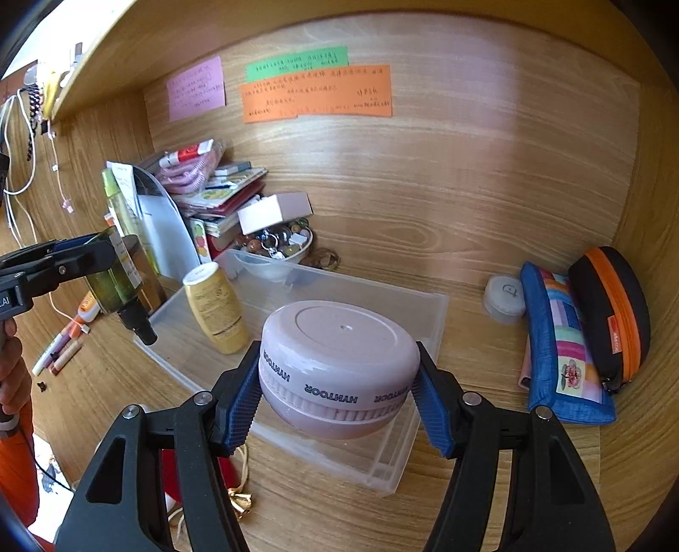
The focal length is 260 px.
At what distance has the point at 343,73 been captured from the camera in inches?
8.92

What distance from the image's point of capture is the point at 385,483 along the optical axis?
0.107 metres

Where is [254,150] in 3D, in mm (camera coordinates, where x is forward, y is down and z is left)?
(335, -193, 117)

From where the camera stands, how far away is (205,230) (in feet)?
1.005

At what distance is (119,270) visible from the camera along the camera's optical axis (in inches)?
5.38

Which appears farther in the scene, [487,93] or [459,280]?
[459,280]

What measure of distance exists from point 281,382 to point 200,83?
1.455 feet

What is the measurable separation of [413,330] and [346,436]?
0.615 feet

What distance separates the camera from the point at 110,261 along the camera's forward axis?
0.117m

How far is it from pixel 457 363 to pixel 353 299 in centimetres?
13.0

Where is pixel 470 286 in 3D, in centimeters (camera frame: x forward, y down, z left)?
(32.9, 0.5, -18.8)

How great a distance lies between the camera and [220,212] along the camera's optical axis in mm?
299

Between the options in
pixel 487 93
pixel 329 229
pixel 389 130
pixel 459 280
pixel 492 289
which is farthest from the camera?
pixel 329 229

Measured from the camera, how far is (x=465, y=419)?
6.6 cm

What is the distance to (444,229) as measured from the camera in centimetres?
30.3

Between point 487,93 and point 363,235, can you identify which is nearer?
point 487,93

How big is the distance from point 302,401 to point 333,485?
0.154 meters
